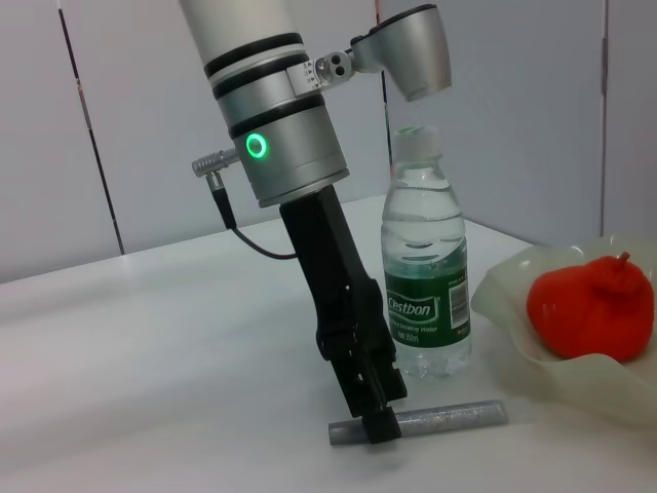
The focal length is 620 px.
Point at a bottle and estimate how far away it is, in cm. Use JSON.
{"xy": [423, 230], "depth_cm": 41.9}
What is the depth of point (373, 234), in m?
0.79
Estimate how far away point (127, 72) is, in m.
0.78
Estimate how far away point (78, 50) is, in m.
0.76
